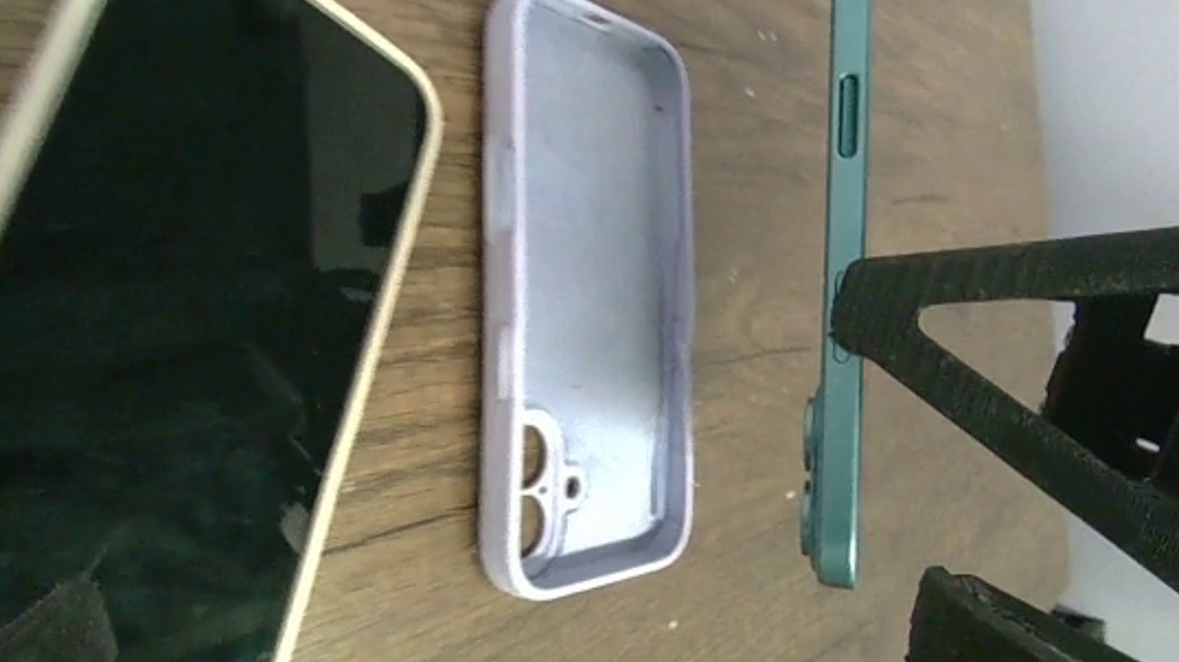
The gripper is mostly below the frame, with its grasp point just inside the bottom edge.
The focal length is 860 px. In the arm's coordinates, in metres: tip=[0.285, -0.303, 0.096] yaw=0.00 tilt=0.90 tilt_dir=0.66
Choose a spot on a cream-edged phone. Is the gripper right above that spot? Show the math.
Cream-edged phone: at (123, 378)
Spot straight below the gripper: (201, 542)
Offset right in the picture ~ -0.014 m
Offset up in the picture ~ 0.029 m
Picture right, in the arm's axes = (cos(yaw), sin(yaw)) = (cos(0.00), sin(0.00)) = (1.000, 0.000)
Picture up, in the arm's axes = (-sin(yaw), cos(yaw)) = (0.000, 1.000)
Move = offset right * picture right + offset up * picture up = -0.014 * (1.000, 0.000) + 0.029 * (0.000, 1.000) = (-0.014, 0.029) m
New position = tip + move = (0.285, -0.303) + (-0.014, 0.029) = (0.271, -0.274) m
Length of the move = sqrt((-0.014)**2 + 0.029**2) = 0.032 m
Lined up (within 0.02 m)? 0.032 >= 0.02, so no
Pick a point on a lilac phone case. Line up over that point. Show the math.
Lilac phone case: at (588, 290)
Spot straight below the gripper: (201, 542)
Offset right in the picture ~ 0.115 m
Offset up in the picture ~ 0.053 m
Picture right, in the arm's axes = (cos(yaw), sin(yaw)) = (cos(0.00), sin(0.00)) = (1.000, 0.000)
Picture up, in the arm's axes = (-sin(yaw), cos(yaw)) = (0.000, 1.000)
Move = offset right * picture right + offset up * picture up = 0.115 * (1.000, 0.000) + 0.053 * (0.000, 1.000) = (0.115, 0.053) m
New position = tip + move = (0.285, -0.303) + (0.115, 0.053) = (0.400, -0.250) m
Length of the move = sqrt(0.115**2 + 0.053**2) = 0.127 m
Lined up before moving (within 0.02 m)? 0.127 >= 0.02, so no
